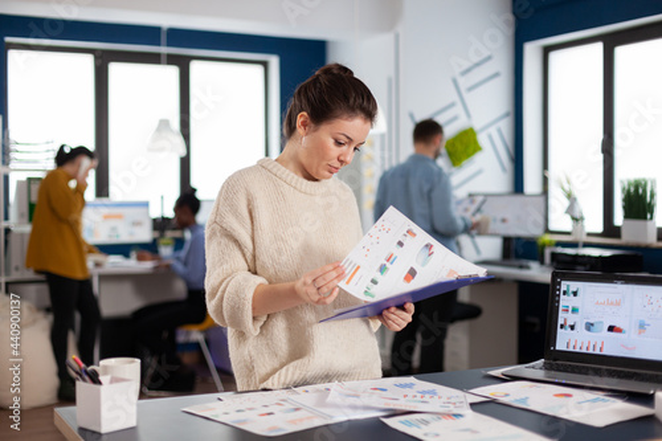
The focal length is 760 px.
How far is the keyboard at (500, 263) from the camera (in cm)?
473.8
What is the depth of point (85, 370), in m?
1.40
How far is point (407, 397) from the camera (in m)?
1.57
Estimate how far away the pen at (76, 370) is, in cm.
140.8
